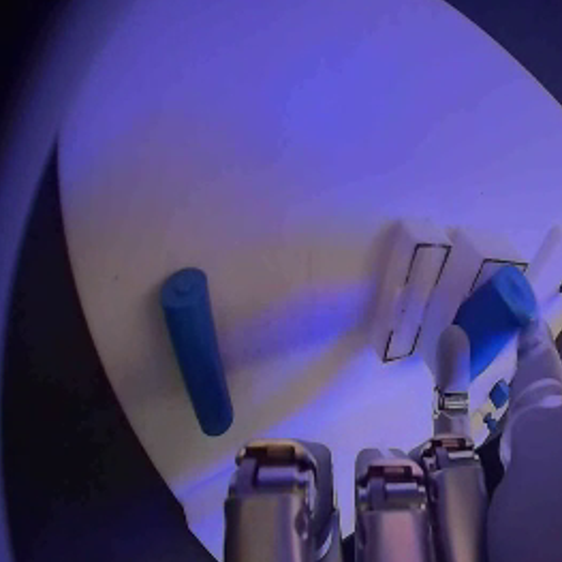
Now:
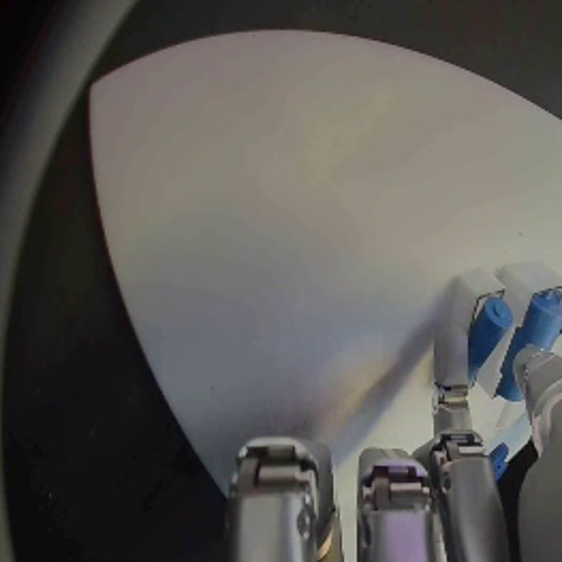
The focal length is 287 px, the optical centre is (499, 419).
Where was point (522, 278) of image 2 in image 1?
[476, 244]
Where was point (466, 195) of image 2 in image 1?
[420, 133]
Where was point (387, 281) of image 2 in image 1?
[320, 206]
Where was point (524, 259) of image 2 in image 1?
[484, 228]
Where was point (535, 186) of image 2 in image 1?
[503, 149]
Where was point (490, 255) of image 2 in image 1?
[444, 210]
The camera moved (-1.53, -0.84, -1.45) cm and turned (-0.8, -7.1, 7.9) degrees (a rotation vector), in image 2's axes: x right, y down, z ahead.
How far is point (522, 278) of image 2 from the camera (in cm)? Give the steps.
Match in image 1: (476, 244)
Lens distortion: too large to triangulate
Estimated depth ≈ 13.6 cm
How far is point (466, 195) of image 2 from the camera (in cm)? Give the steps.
Match in image 1: (420, 133)
Lens distortion: too large to triangulate
Estimated depth ≈ 9.2 cm
